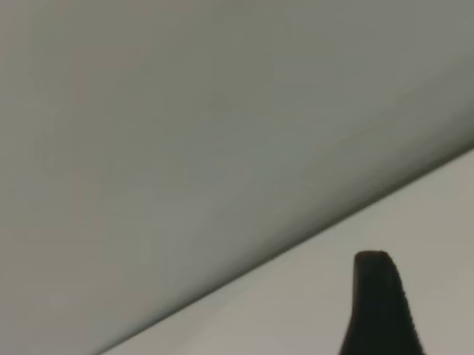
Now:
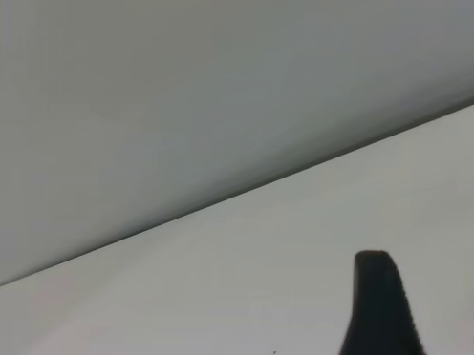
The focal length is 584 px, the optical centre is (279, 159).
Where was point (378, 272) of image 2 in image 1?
on the gripper
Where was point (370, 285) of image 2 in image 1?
on the gripper
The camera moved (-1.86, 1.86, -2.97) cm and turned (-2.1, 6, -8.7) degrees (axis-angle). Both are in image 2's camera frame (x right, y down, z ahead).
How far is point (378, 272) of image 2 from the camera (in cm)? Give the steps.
Same point in image 1: it moves with the camera, so can't triangulate
Depth by eye ≈ 11.3 cm
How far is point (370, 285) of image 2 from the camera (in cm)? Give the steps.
Same point in image 1: it moves with the camera, so can't triangulate
Depth by eye ≈ 10.8 cm
